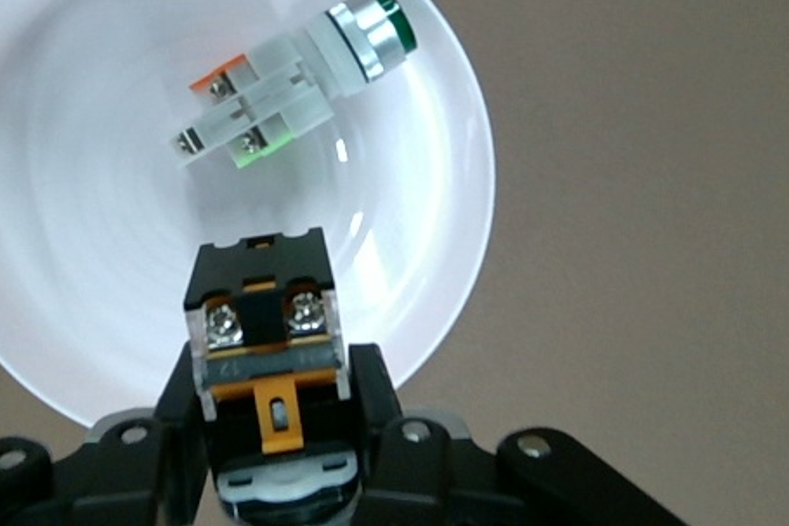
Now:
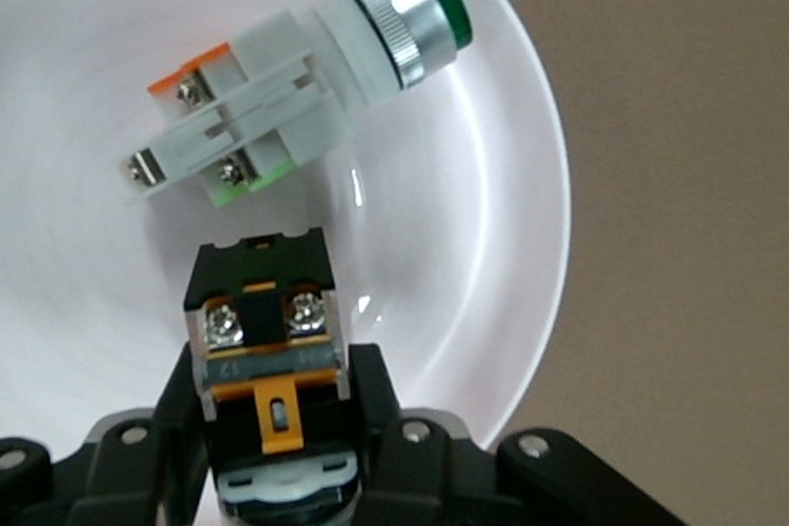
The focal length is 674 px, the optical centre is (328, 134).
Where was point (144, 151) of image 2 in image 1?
[189, 130]
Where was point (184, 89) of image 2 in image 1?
[215, 86]
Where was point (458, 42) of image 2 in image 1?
[406, 49]
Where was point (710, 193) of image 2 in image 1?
[605, 155]
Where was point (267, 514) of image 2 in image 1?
moved
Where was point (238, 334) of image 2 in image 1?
moved
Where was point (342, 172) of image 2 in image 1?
[327, 141]
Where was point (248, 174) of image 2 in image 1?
[261, 143]
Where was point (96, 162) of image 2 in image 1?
[148, 140]
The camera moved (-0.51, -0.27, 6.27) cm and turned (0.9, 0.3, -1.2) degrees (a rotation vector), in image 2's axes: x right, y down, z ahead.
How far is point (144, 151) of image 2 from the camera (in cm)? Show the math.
Same point in image 1: (189, 130)
Lens distortion: small
Corrected for the turn = (189, 130) rotated by (-0.9, -0.3, 1.2) degrees = (185, 138)
Disparity in x = 185 - 144 = 41 px
Pixels from centre = 185 - 328 = -143 px
Depth = (focal length × move right - pixels from centre × move ahead) / disparity = (674 × (-0.51) - (-143) × 6.27) / 41 = (-343.74 - (-896.61)) / 41 = 552.87 / 41 = 13.5 cm
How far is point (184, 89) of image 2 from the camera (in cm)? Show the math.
Same point in image 1: (215, 86)
Lens distortion: small
Corrected for the turn = (215, 86) rotated by (-0.9, -0.3, 1.2) degrees = (212, 94)
Disparity in x = 212 - 184 = 28 px
Pixels from centre = 212 - 328 = -116 px
Depth = (focal length × move right - pixels from centre × move ahead) / disparity = (674 × (-0.51) - (-116) × 6.27) / 28 = (-343.74 - (-727.32)) / 28 = 383.58 / 28 = 13.7 cm
